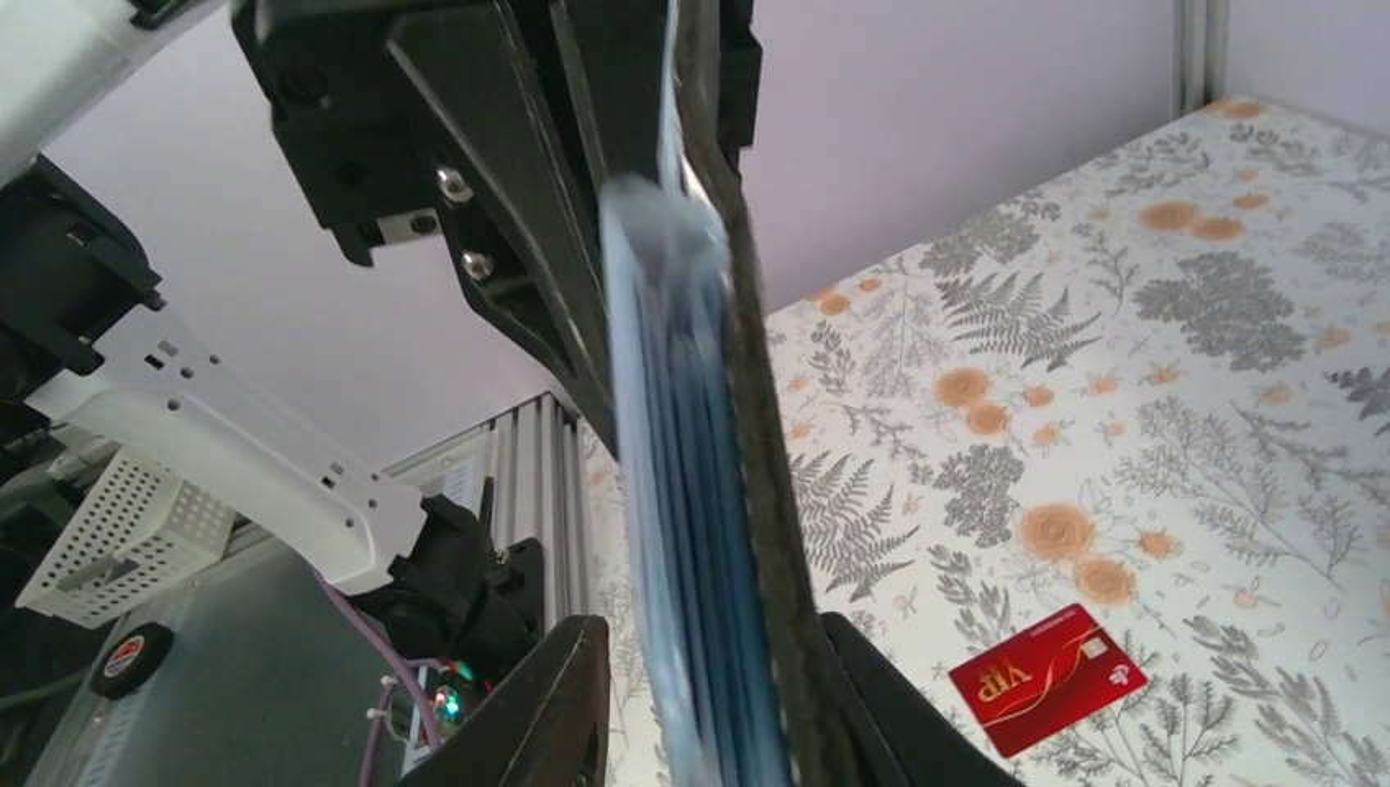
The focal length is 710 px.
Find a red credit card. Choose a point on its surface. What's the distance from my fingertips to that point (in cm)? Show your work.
Where the fingertips would meet: at (712, 650), depth ≈ 9.5 cm
Red credit card: at (1054, 673), depth ≈ 38.0 cm
Ahead = object depth − fingertip depth = 38.0 − 9.5 = 28.5 cm
Right of the fingertips ≈ 19.2 cm
Down from the fingertips ≈ 11.5 cm
Straight-line distance = √(ahead² + right² + down²) = √(28.5² + 19.2² + 11.5²) = 36.2 cm
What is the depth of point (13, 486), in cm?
182.4
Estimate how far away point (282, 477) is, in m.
0.386
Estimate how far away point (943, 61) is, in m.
0.638
